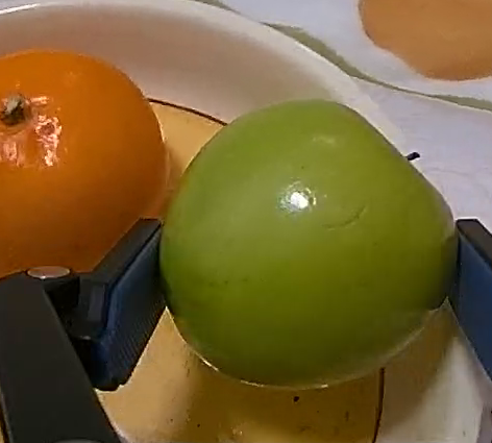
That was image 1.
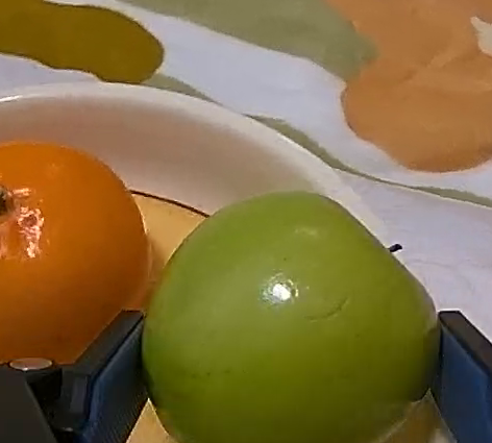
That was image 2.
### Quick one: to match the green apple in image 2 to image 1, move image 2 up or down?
up

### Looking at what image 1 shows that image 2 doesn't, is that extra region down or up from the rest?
down

